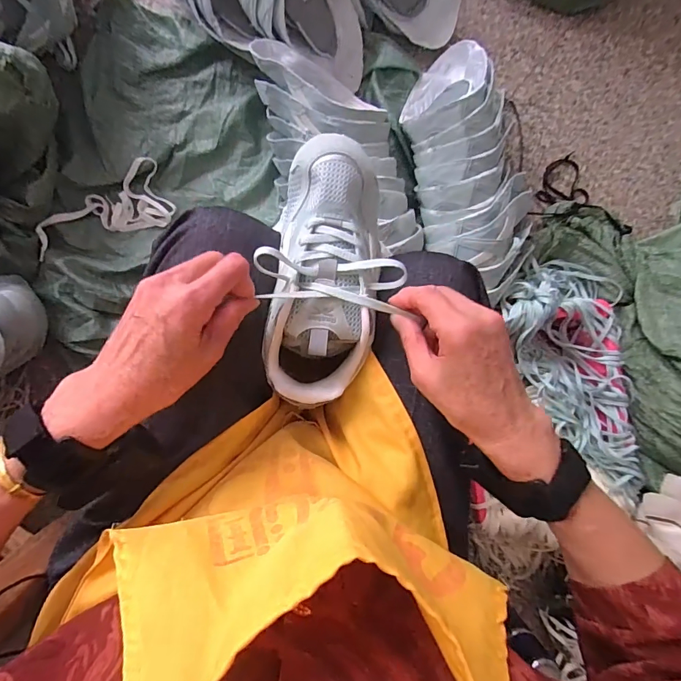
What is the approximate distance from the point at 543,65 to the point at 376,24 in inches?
13.90

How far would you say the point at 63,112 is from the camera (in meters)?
0.713

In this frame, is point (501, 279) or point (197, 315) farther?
point (501, 279)

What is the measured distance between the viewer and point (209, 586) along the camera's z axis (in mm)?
230

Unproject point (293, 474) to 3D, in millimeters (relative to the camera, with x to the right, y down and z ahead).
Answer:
(-39, 112, 343)

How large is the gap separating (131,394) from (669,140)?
1105mm

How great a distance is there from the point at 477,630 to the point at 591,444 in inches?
22.73

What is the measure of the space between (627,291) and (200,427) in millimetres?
791

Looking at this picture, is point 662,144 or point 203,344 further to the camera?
point 662,144

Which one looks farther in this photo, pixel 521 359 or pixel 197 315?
pixel 521 359

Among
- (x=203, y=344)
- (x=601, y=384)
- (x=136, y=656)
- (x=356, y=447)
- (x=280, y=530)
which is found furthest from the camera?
(x=601, y=384)

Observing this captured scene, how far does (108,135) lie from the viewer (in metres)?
0.733

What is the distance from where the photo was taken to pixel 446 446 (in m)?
0.370

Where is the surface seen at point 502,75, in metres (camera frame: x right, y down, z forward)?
(0.327, -0.536, 0.834)

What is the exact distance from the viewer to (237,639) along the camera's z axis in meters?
0.201

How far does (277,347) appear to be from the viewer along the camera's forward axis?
1.247 feet

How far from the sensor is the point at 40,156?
658 mm

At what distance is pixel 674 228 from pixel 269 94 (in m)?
0.801

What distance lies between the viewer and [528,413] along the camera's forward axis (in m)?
0.305

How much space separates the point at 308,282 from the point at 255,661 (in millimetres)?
263

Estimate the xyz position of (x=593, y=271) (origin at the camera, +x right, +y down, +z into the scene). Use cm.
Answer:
(48.5, -13.2, 79.0)

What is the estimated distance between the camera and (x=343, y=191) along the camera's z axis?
0.371m

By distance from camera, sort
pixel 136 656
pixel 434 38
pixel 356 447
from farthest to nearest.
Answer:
pixel 434 38 > pixel 356 447 > pixel 136 656
